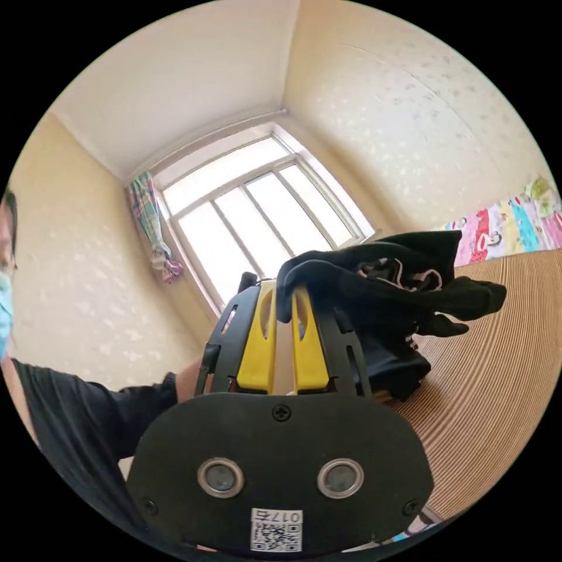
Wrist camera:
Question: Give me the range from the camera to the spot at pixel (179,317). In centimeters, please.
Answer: ~141cm

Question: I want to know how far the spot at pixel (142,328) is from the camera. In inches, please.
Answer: ~34in

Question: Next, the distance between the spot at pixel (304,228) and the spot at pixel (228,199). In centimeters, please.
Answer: ~101cm

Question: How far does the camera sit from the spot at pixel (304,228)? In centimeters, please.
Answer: ~182cm

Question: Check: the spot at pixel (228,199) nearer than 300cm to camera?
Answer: yes

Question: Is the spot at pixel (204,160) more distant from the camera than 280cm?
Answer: no

